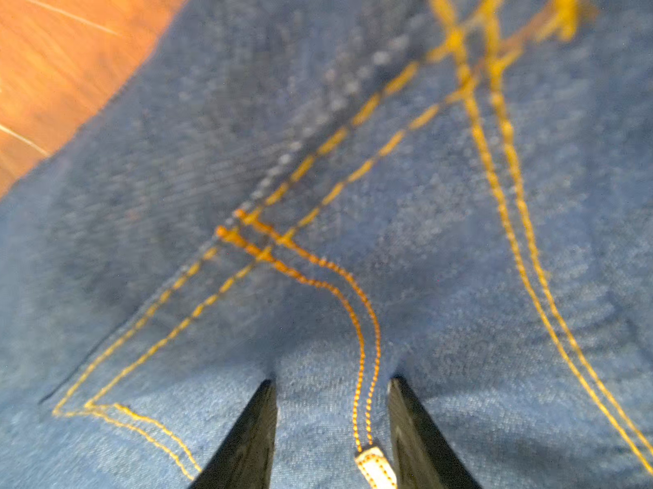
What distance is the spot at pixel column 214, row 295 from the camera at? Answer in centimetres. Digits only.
10
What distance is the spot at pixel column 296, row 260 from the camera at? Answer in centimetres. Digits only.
9
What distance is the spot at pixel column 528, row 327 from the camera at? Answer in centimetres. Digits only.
8
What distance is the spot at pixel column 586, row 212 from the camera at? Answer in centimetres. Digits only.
7
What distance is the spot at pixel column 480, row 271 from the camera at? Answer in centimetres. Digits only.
8
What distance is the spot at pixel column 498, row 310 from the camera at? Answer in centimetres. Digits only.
8
